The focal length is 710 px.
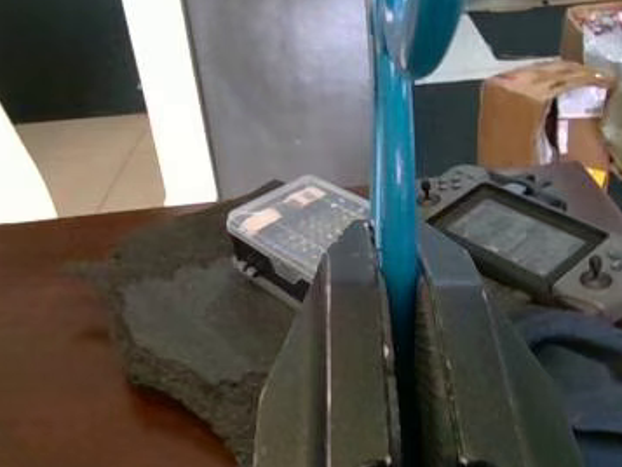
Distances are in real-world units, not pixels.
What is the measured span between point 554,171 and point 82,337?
423mm

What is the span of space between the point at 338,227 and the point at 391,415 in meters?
0.423

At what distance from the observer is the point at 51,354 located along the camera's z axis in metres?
0.520

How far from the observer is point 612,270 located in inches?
18.39

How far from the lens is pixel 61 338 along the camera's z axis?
53.4cm

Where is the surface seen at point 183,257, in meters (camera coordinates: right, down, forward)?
(-0.100, 0.018, 0.565)

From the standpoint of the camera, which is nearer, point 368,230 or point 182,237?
point 368,230

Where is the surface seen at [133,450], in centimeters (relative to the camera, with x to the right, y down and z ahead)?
(-10.4, 12.6, 43.4)

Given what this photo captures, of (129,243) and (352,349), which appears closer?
(352,349)

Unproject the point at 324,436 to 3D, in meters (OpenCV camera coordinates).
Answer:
(0.001, 0.019, 0.070)

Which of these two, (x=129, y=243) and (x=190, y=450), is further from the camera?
(x=129, y=243)

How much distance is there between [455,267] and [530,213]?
47.1 cm

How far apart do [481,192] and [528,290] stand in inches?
4.66

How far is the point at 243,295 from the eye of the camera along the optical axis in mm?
517

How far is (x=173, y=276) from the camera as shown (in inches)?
21.44

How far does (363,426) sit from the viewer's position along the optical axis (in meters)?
0.069

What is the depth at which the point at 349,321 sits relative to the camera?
80mm

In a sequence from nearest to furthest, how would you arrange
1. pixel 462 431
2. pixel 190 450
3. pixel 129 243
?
1. pixel 462 431
2. pixel 190 450
3. pixel 129 243

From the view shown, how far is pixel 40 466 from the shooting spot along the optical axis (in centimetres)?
43.4

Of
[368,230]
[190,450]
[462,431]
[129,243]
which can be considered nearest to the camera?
[462,431]

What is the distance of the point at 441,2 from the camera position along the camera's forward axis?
64 millimetres

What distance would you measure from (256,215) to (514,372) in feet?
1.481

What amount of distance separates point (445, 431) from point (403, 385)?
0.014m
